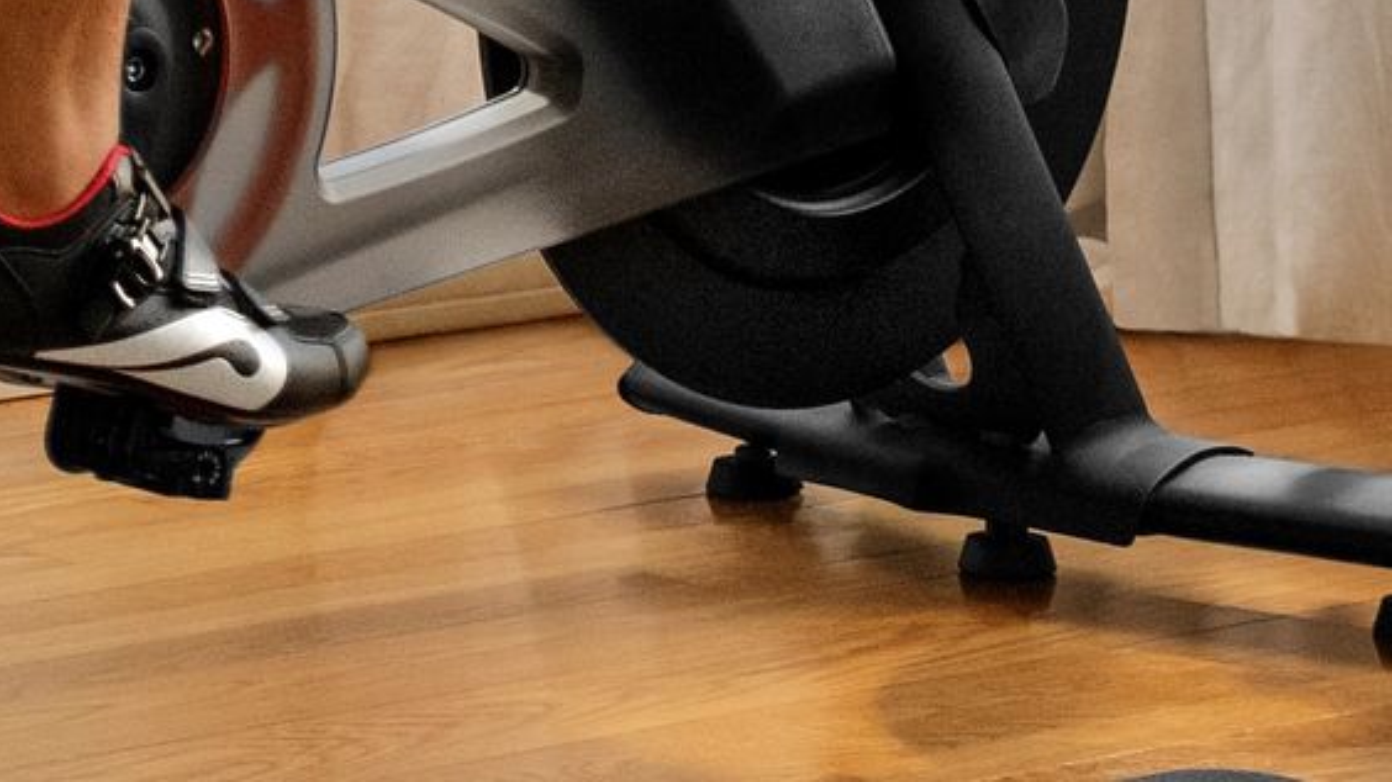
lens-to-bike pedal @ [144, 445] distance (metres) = 1.95
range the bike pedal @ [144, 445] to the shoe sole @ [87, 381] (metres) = 0.09
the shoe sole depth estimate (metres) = 1.87
